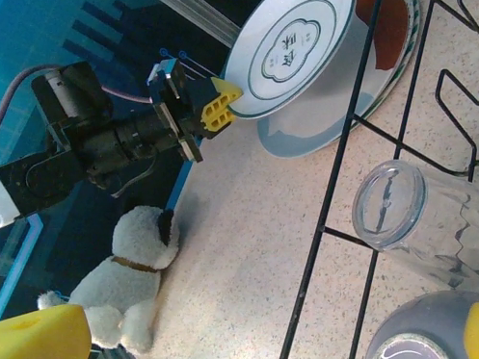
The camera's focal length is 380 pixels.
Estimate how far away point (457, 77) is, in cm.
34.9
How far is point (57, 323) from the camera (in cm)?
8.2
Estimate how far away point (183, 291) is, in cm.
59.9
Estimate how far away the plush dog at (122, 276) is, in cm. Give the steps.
Actual size ≈ 22.9 cm
Endpoints: (103, 347), (142, 206)
Size in pixels = sqrt((142 - 103)^2 + (347 - 206)^2) = 146 px
Depth = focal length * actual size / size in pixels = 380 * 22.9 / 146 = 59.6 cm
